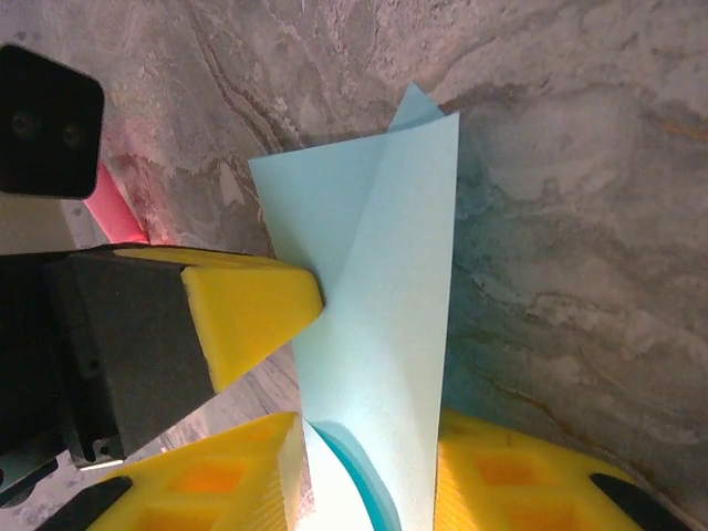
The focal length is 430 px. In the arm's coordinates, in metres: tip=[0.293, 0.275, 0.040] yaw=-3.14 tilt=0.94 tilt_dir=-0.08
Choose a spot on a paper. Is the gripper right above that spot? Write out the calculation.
Paper: at (360, 210)
Spot straight below the gripper: (428, 392)
Offset right in the picture ≈ -0.026 m
Offset up in the picture ≈ 0.040 m
Picture right, in the arm's axes = (cos(yaw), sin(yaw)) = (cos(-3.14), sin(-3.14)) = (-1.000, -0.002)
Picture up, in the arm's axes = (-sin(yaw), cos(yaw)) = (0.002, -1.000)
Move = offset right * picture right + offset up * picture up = -0.026 * (-1.000, -0.002) + 0.040 * (0.002, -1.000) = (0.026, -0.040) m
New position = tip + move = (0.293, 0.275) + (0.026, -0.040) = (0.319, 0.235) m
Length of the move = sqrt(0.026^2 + (-0.040)^2) = 0.048 m
Lined up (within 0.02 m)? 0.048 >= 0.02, so no
